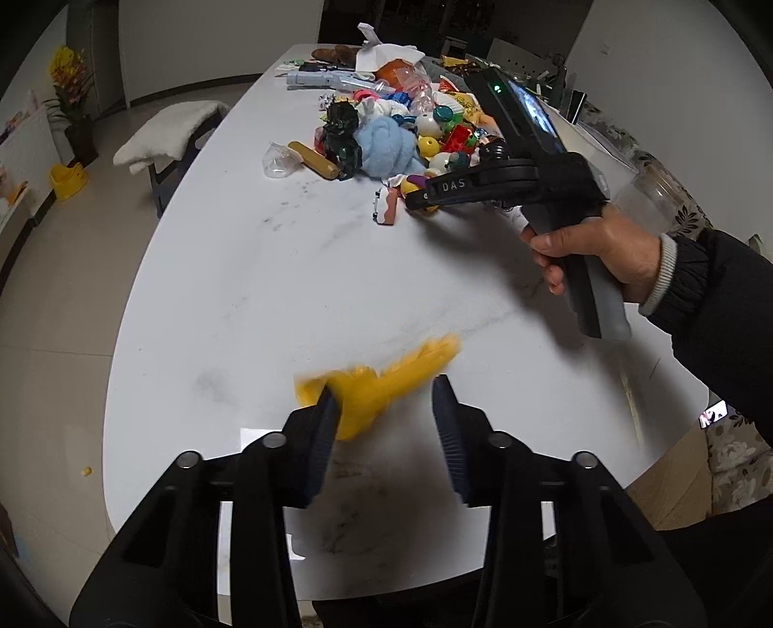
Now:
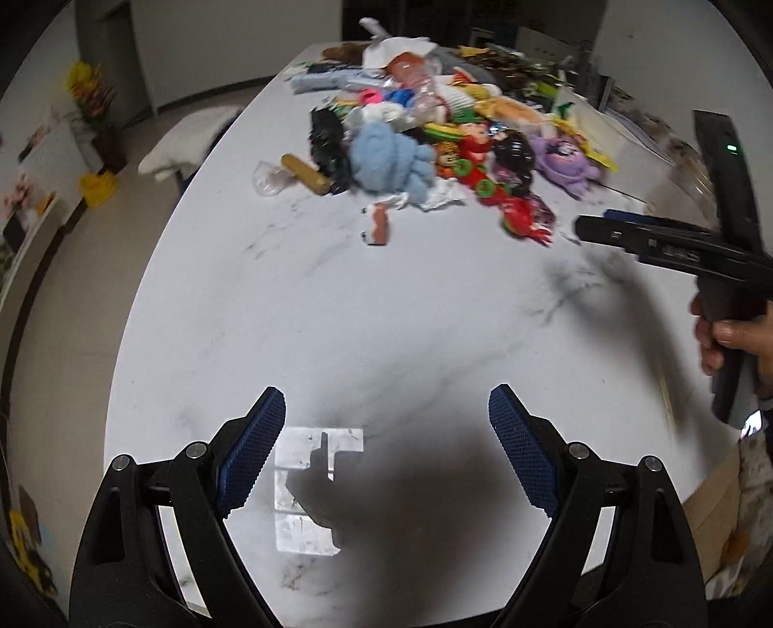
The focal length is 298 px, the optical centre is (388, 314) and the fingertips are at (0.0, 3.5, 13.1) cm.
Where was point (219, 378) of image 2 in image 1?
[242, 343]
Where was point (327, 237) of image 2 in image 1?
[339, 216]
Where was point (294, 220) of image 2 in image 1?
[306, 200]
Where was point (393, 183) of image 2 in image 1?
[397, 171]
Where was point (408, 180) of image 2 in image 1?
[409, 169]
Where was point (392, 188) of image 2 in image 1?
[395, 176]
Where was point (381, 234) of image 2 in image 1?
[391, 215]
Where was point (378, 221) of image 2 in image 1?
[389, 203]
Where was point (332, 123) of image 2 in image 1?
[350, 115]
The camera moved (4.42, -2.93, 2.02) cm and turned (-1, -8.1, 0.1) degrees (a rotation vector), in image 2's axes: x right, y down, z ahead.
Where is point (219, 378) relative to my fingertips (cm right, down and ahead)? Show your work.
Match in image 1: (242, 343)
Lens distortion: too large to triangulate
Depth by eye ~ 17.7 cm
Right of the camera ~ -11.6 cm
Down from the camera ~ 4.5 cm
From the fingertips = (right, down, depth) - fingertips = (-11.6, 4.5, 17.7) - (0.0, 3.5, 13.1) = (-11.6, 1.0, 4.6) cm
Between the fingers? no
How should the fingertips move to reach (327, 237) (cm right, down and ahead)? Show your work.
Match in image 1: (339, 216)
Lens distortion: small
With the camera's turn undone = (339, 216) rotated by (1, 8.1, -0.1) degrees = (381, 212)
Parallax in x = 381 - 327 = 54 px
Pixels from centre = 381 - 388 = -7 px
Depth = (focal length * move right - pixels from centre * move ahead) / parallax = (298 * 4.42 - (-7) * 2.02) / 54 = (1317.16 - (-14.14)) / 54 = 1331.3 / 54 = 24.7 cm
Right of the camera ~ -5.2 cm
Down from the camera ~ -6.6 cm
From the fingertips = (right, down, depth) - fingertips = (-5.2, -6.6, 24.7) - (0.0, 3.5, 13.1) = (-5.2, -10.1, 11.6) cm
Between the fingers? no
